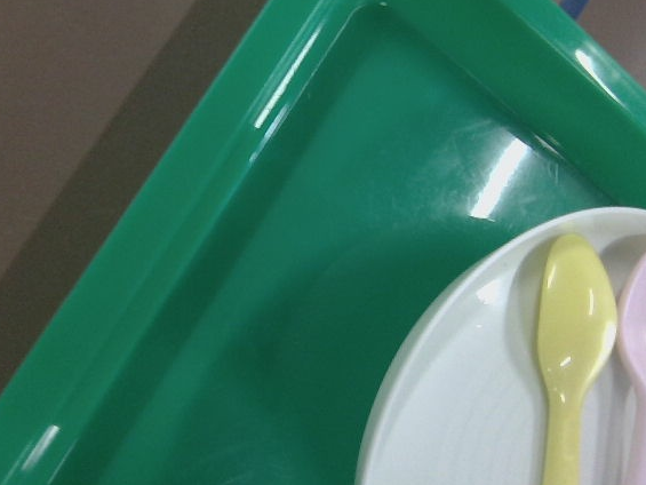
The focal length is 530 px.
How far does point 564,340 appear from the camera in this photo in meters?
0.173

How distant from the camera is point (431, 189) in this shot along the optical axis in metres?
0.199

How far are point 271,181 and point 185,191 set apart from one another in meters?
0.042

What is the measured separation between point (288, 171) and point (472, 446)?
0.108 meters

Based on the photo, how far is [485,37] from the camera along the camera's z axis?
0.622 ft

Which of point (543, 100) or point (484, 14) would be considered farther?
point (543, 100)

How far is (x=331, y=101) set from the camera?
0.611 ft

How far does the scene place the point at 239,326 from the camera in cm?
17.8

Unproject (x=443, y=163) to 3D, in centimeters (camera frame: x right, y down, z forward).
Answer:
(4.5, -3.0, 20.1)

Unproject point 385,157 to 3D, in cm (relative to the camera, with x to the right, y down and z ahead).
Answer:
(2.3, -3.1, 19.3)

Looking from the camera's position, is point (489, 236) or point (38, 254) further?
point (489, 236)

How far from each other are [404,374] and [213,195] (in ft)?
0.261

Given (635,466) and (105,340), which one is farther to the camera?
(635,466)

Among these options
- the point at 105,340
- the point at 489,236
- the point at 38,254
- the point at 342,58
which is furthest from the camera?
the point at 489,236

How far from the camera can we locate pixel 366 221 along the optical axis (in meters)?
0.191

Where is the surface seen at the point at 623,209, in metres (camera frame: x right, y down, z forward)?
(0.095, -0.010, 0.169)

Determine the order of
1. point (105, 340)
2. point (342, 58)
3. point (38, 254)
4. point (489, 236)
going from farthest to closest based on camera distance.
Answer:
point (489, 236)
point (342, 58)
point (38, 254)
point (105, 340)

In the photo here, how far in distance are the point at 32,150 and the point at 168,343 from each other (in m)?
0.073

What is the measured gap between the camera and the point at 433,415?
16.2 centimetres

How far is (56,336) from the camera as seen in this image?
5.23 inches

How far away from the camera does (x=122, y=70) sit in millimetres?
170

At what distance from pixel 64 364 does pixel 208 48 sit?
109 mm

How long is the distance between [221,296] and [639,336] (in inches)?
5.57
